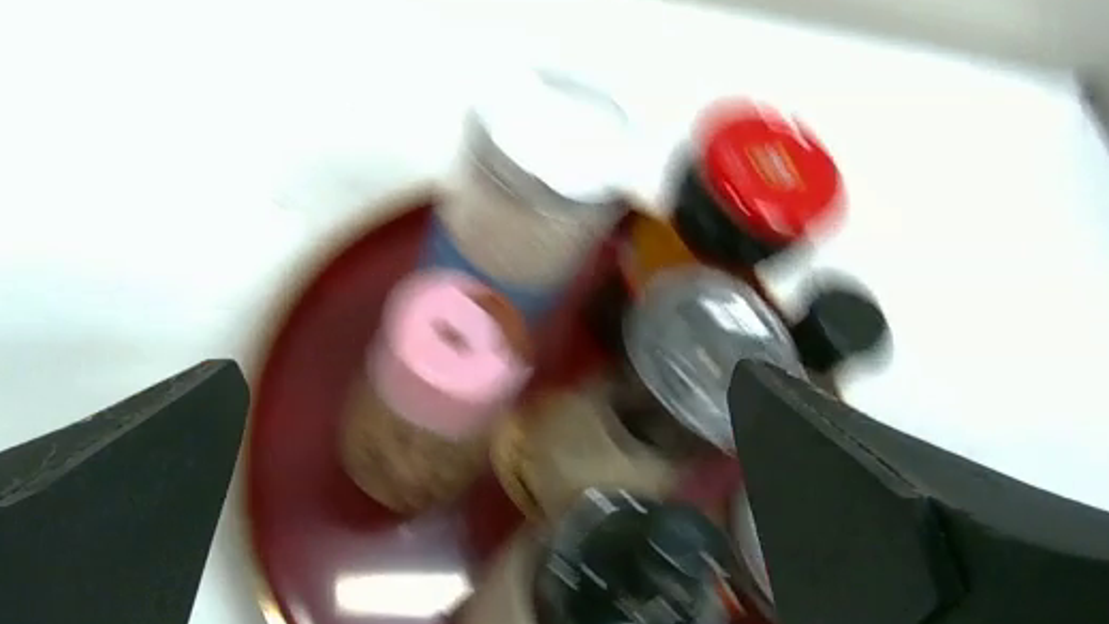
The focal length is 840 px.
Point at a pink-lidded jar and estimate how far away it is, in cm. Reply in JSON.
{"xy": [447, 362], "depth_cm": 28.5}
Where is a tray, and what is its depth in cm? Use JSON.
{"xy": [366, 584], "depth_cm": 34.3}
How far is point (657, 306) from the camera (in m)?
0.295
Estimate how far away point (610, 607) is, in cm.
24.6
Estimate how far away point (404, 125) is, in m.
0.486
